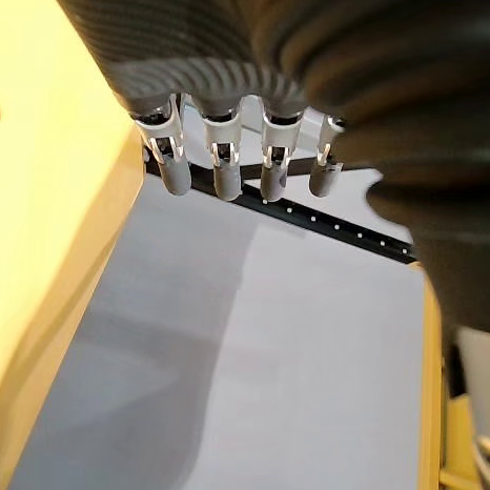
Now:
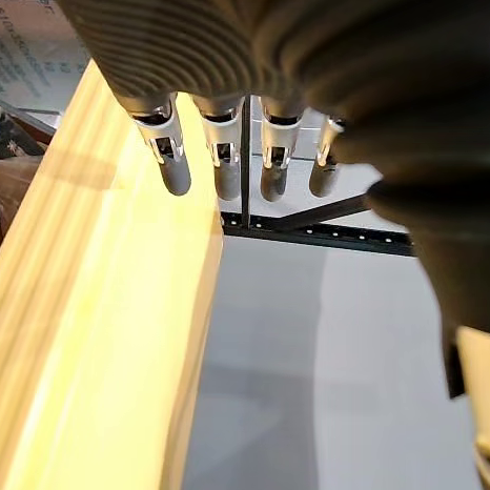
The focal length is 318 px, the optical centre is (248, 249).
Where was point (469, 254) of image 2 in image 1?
on the gripper
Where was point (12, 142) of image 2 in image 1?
out of view
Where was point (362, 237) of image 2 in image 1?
[292, 205]
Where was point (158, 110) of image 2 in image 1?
on the gripper
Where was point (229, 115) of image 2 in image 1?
on the gripper
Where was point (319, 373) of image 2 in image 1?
[225, 340]
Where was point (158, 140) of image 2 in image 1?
on the gripper
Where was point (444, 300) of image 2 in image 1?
on the gripper
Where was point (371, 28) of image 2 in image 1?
on the gripper
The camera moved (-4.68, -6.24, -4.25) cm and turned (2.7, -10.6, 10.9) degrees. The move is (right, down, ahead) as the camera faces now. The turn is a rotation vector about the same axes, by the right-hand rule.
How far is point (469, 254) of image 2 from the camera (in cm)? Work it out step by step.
In image 1: it moves with the camera, so can't triangulate
Depth by eye ≈ 5.2 cm
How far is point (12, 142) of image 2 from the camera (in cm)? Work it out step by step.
In image 1: out of view, so can't triangulate
Depth by eye ≈ 36.2 cm
